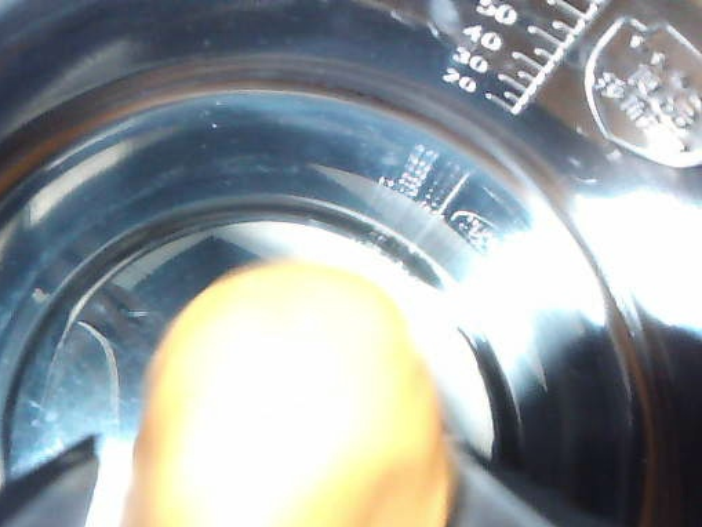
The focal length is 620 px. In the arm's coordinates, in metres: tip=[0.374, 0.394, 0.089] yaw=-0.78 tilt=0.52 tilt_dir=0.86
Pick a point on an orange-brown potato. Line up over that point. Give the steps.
Orange-brown potato: at (288, 442)
Spot straight below the gripper: (271, 449)
Error right in the picture: about 0.004 m
Error up in the picture: about 0.003 m
Picture right, in the arm's axes = (cos(yaw), sin(yaw)) = (cos(-0.78), sin(-0.78)) = (0.711, -0.703)
Picture up, in the arm's axes = (-sin(yaw), cos(yaw)) = (0.703, 0.711)
Move = error right * picture right + error up * picture up = 0.004 * (0.711, -0.703) + 0.003 * (0.703, 0.711) = (0.005, -0.001) m
Target = tip + move = (0.374, 0.394) + (0.005, -0.001) = (0.379, 0.393) m
Length of the move = sqrt(0.005^2 + (-0.001)^2) = 0.005 m
Lined up before the move (within 0.02 m)? 0.005 < 0.02, so yes
